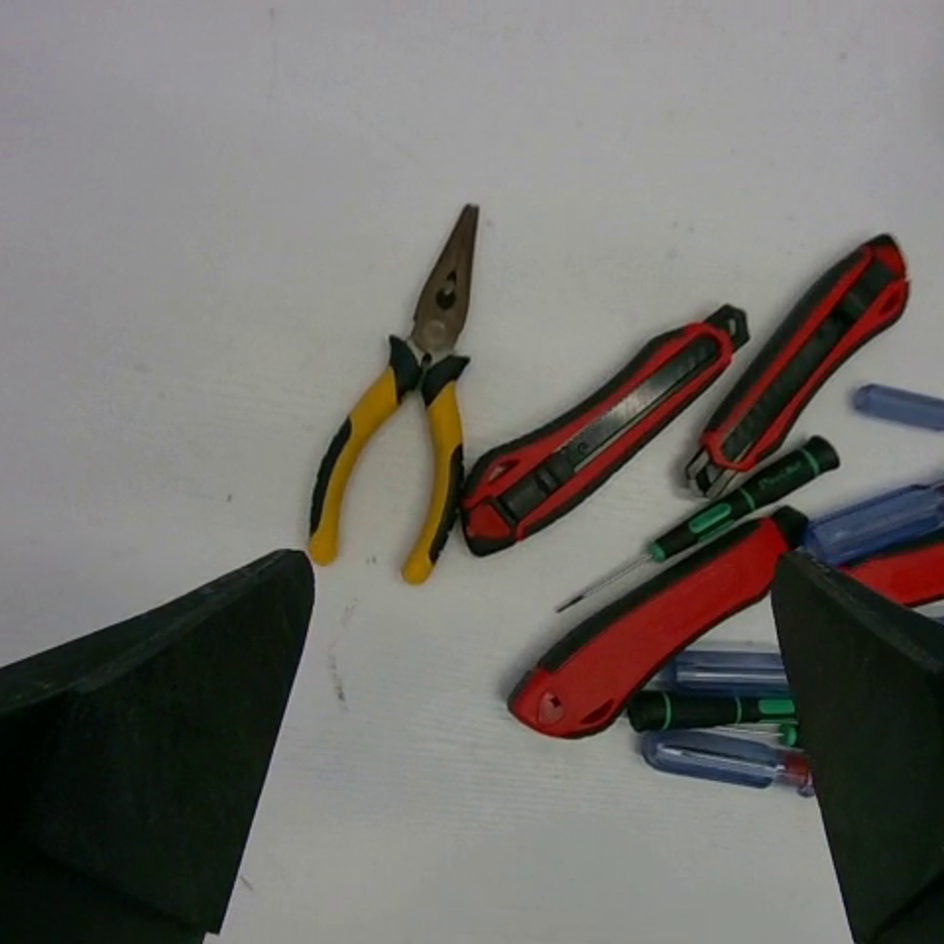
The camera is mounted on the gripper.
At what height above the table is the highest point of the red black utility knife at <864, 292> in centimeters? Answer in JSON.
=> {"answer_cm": 1.8}
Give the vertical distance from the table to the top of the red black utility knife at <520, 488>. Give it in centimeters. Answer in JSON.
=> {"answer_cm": 2.0}
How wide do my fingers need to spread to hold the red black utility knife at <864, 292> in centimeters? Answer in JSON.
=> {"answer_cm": 3.1}
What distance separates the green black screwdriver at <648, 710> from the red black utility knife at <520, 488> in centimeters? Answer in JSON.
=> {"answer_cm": 11.0}
